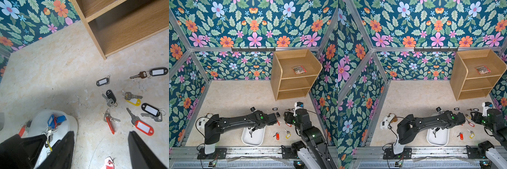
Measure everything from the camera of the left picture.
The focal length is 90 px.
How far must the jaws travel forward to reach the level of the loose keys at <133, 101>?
0.175 metres
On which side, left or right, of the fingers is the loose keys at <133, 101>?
right
